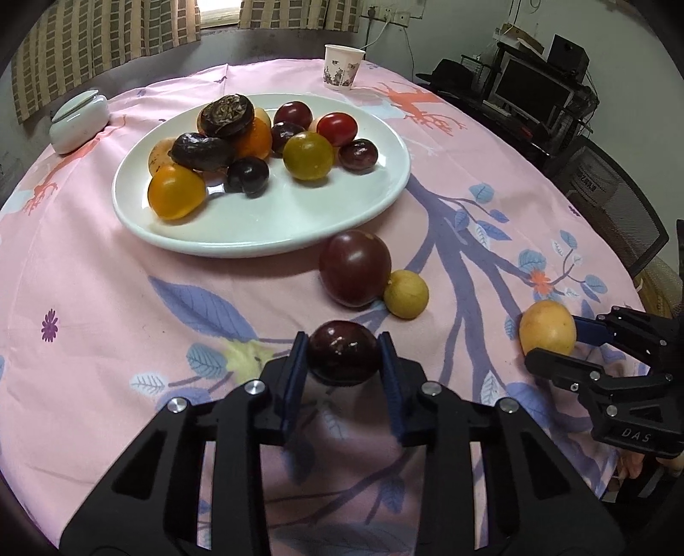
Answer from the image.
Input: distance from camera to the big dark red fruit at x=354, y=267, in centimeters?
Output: Estimated at 12.6 cm.
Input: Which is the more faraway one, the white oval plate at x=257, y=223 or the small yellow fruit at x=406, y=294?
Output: I think the white oval plate.
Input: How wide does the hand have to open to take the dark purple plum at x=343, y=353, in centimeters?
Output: About 3.1 cm, judging by the image.
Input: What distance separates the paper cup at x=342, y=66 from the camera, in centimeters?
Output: 34.7 cm or so.
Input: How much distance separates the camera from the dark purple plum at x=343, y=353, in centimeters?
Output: Its depth is about 10.1 cm.
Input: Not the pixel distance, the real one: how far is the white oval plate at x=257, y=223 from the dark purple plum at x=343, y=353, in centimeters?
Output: Just about 10.9 cm.
